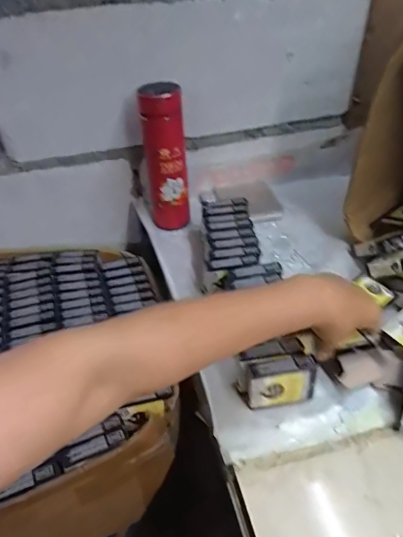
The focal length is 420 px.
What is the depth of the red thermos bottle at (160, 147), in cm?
65.2
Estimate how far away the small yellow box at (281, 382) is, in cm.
44.8
